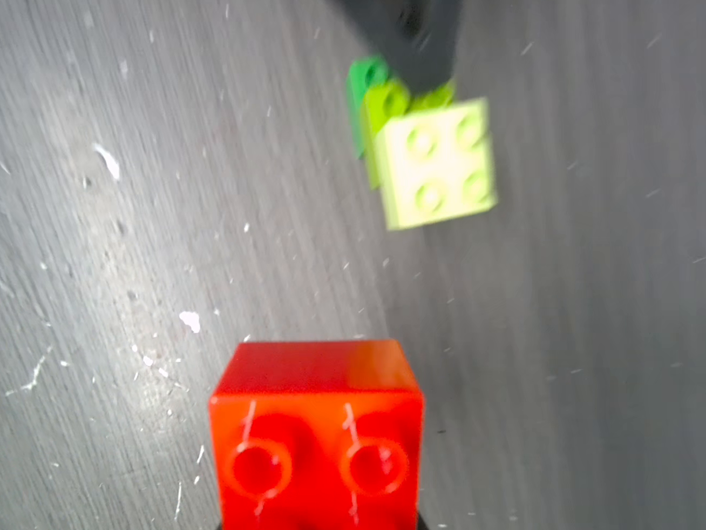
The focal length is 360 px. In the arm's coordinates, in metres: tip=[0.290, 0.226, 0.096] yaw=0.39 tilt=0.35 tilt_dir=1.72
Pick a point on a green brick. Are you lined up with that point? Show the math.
Green brick: pixel (435, 164)
Going straight down, the gripper lands at: (322, 380)
Gap right in the picture ≈ 0.034 m
Gap up in the picture ≈ 0.088 m
Picture right, in the arm's axes = (cos(yaw), sin(yaw)) = (cos(0.39), sin(0.39)) = (0.925, 0.380)
Picture up, in the arm's axes = (-sin(yaw), cos(yaw)) = (-0.380, 0.925)
Move = gap right * picture right + gap up * picture up = 0.034 * (0.925, 0.380) + 0.088 * (-0.380, 0.925) = (-0.002, 0.094) m
Target = tip + move = (0.290, 0.226) + (-0.002, 0.094) = (0.288, 0.320) m
Length of the move = sqrt((-0.002)^2 + 0.094^2) = 0.094 m
Lined up (within 0.02 m)? 0.094 >= 0.02, so no
